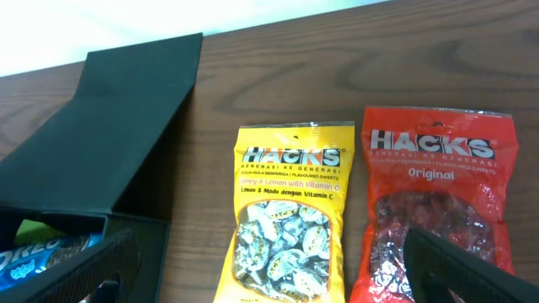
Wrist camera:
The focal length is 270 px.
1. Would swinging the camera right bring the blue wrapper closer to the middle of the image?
no
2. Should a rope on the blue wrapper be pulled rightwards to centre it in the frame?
yes
